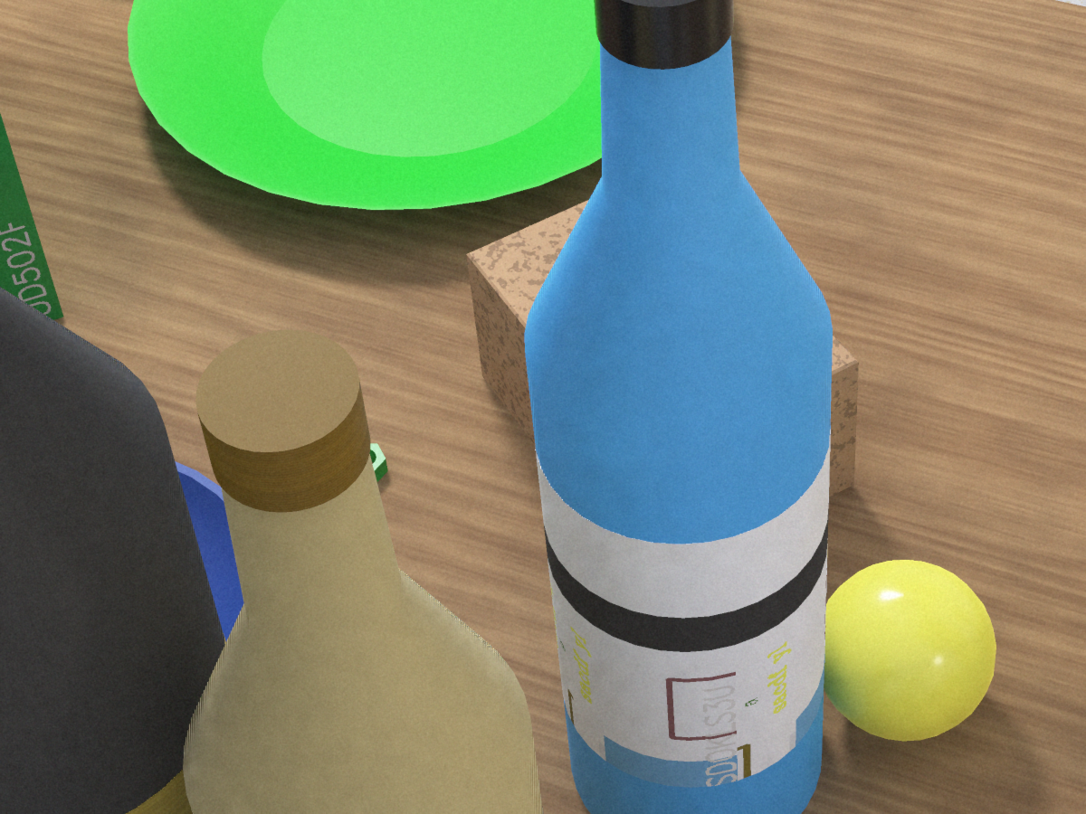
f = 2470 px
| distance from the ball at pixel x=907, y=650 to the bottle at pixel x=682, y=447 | 15.6 centimeters |
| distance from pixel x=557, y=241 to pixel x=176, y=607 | 29.7 centimeters |
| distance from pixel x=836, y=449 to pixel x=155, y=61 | 32.4 centimeters |
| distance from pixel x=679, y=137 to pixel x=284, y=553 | 14.1 centimeters |
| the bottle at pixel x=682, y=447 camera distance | 58.5 centimeters |
